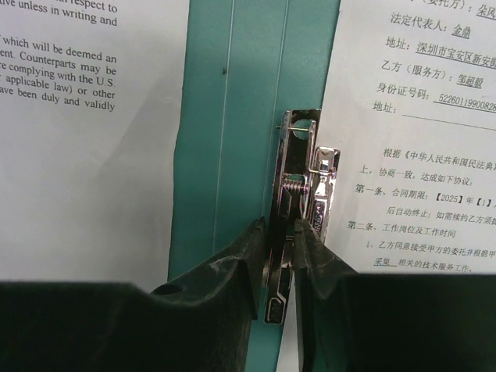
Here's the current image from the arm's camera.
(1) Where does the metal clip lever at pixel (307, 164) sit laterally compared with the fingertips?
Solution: right by 1.3 centimetres
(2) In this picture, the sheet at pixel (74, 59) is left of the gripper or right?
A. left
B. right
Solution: A
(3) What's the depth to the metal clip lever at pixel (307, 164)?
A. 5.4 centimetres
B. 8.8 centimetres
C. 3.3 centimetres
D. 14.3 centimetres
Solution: D
